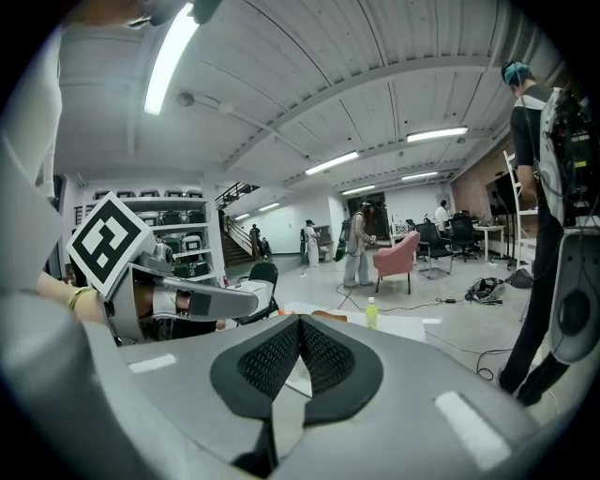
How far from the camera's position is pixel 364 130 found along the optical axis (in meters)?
2.177

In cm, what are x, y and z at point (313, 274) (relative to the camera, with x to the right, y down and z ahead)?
(34.9, 78.1, 359.0)

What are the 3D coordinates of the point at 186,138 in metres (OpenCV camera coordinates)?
(-1.893, -1.759, 1.645)

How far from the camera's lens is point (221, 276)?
87.75 inches

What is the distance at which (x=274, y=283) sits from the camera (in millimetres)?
1251

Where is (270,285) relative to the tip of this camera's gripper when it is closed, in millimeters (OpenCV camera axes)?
(-264, 330, 1157)

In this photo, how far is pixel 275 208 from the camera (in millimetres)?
5494

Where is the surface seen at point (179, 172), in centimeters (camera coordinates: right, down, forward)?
(-251.7, -148.5, 225.1)

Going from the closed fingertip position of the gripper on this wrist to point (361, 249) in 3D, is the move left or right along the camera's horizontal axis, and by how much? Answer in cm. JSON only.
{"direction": "right", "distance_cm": 103.0}

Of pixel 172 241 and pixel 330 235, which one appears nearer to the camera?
pixel 172 241

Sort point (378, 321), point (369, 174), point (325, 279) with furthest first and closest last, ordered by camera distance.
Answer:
point (369, 174) → point (325, 279) → point (378, 321)

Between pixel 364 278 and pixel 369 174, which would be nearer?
pixel 364 278

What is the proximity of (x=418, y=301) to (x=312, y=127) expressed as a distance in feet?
10.294

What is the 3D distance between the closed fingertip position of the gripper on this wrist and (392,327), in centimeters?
86.4

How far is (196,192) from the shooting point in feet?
6.865

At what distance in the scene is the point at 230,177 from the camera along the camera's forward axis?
9.621ft

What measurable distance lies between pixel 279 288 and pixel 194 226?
1.986 m

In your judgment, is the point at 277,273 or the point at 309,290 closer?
the point at 277,273

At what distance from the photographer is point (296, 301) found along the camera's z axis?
2.163m

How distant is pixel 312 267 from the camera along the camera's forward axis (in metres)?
4.366

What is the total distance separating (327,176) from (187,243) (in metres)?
4.352

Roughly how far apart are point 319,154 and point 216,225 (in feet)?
9.073

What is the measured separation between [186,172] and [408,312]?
4445 mm

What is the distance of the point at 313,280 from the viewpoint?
3085mm

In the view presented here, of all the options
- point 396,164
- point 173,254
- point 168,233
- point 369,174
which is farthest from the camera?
point 369,174

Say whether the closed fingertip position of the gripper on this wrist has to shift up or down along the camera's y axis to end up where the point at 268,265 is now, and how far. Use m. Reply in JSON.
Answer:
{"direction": "down", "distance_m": 0.166}

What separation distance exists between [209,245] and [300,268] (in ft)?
9.004
